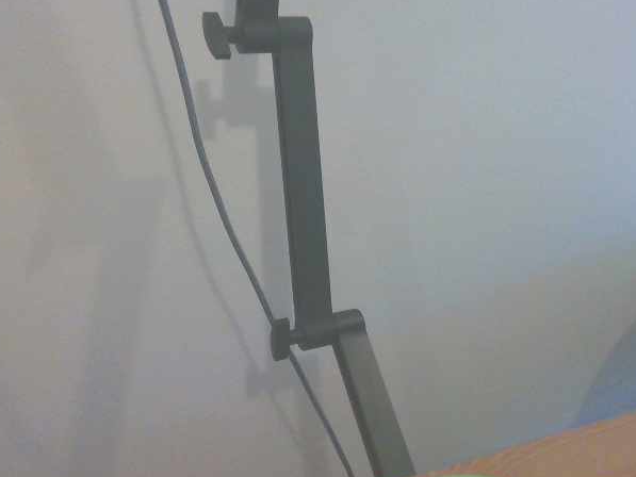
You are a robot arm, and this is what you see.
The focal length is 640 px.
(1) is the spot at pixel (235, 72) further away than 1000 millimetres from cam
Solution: no
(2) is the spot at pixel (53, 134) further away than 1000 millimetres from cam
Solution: no
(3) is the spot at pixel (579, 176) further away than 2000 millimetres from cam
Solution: no
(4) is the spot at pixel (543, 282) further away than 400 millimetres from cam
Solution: yes
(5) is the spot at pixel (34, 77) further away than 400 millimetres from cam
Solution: yes
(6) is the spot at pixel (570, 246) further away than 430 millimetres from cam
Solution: yes
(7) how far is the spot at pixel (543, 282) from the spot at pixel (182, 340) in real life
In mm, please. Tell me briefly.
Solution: Somewhere around 473 millimetres.
